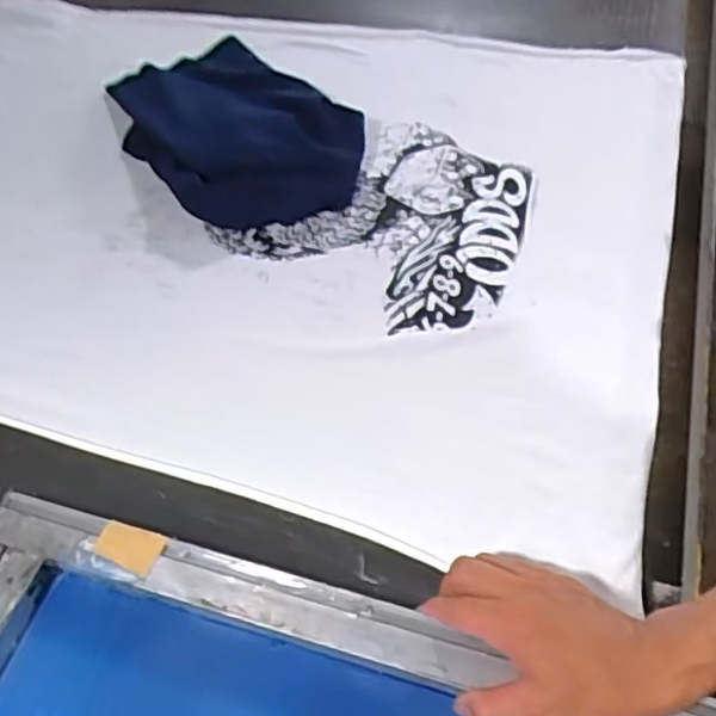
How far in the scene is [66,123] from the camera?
2.558 feet

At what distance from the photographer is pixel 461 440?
581mm

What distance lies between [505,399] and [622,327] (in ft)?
0.427

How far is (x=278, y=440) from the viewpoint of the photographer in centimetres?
57.7

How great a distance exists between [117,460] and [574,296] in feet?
1.357

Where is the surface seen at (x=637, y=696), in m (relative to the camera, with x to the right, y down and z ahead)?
(0.151, 0.182, 0.399)

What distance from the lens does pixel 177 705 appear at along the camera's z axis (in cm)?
47.7

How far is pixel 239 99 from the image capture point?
0.750 m

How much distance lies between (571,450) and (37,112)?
648 mm

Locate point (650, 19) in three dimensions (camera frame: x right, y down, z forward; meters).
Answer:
(0.408, -0.471, 1.034)

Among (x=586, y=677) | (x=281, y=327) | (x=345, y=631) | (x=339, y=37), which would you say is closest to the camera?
(x=586, y=677)

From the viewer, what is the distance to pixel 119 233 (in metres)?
0.705

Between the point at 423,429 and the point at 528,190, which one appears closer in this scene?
the point at 423,429

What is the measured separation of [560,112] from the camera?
85.7cm

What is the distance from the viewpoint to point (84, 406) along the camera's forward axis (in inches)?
23.49

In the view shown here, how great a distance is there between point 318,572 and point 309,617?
0.042 m

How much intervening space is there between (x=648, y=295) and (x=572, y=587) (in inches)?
12.20

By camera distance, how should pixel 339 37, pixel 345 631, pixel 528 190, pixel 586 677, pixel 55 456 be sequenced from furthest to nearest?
pixel 339 37, pixel 528 190, pixel 55 456, pixel 345 631, pixel 586 677

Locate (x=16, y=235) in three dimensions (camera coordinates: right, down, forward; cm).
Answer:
(-32.2, -11.5, 69.9)

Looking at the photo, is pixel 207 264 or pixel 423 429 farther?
pixel 207 264

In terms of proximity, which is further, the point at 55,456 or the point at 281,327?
the point at 281,327

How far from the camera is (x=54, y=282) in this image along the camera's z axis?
0.669m

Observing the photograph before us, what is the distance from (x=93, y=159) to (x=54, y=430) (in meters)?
0.312
